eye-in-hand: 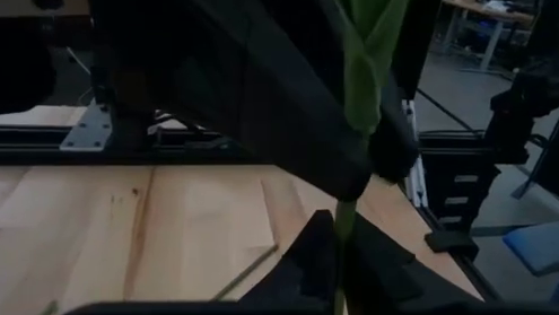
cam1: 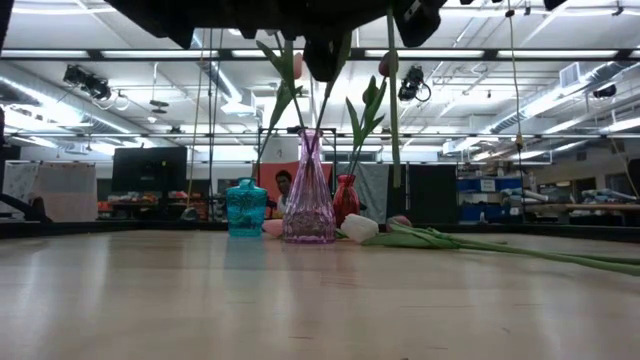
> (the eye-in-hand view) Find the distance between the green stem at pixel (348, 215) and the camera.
Roughly 89 millimetres from the viewpoint.
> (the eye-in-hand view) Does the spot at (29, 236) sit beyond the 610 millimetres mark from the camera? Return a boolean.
false
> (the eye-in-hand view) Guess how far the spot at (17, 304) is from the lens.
The spot at (17, 304) sits about 306 millimetres away.
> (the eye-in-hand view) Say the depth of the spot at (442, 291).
58 millimetres or so.
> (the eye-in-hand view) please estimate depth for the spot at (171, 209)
That's 422 millimetres.
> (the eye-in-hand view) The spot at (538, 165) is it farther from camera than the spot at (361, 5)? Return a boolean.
true
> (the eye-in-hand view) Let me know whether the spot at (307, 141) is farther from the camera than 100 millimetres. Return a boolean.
false
